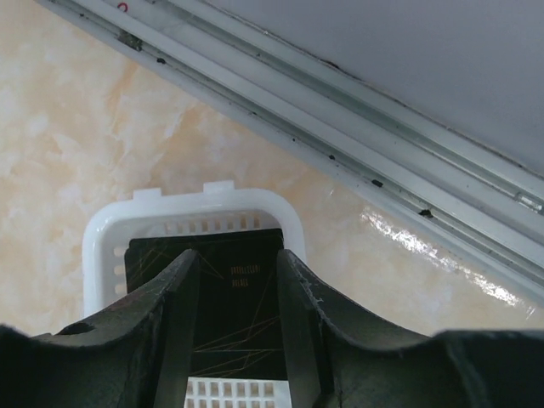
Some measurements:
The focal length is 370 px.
Range to the spot at pixel column 377, row 94?
a. 23.7 cm
b. 14.3 cm
Answer:
a
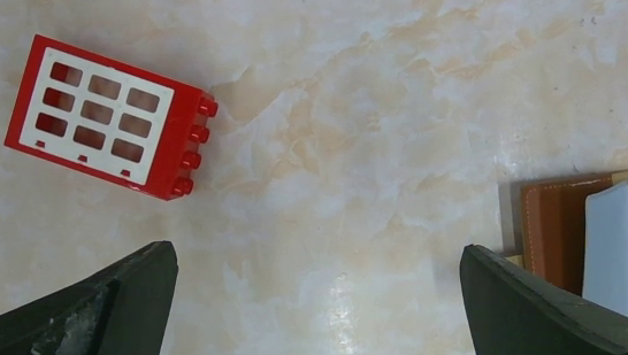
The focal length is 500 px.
Range to the spot at pixel column 205, row 169?
a. 8.6 cm
b. 56.4 cm
c. 30.2 cm
d. 16.1 cm
Answer:
c
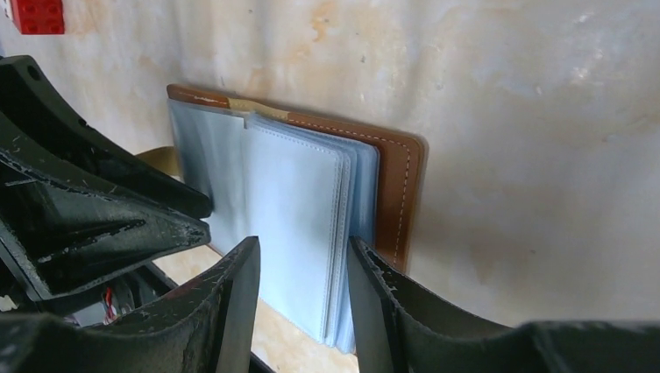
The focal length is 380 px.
Range to the spot at pixel column 264, row 65?
a. 3.0 cm
b. 9.4 cm
c. 16.6 cm
d. 5.3 cm
Answer:
c
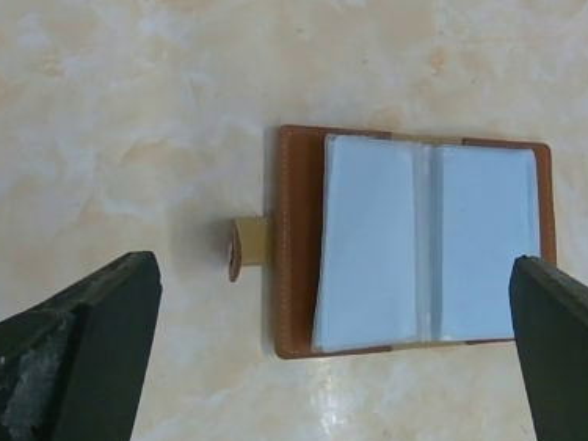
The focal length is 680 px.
Range to the spot at pixel column 490, row 151?
a. 34.0 cm
b. 111.4 cm
c. 61.5 cm
Answer:
a
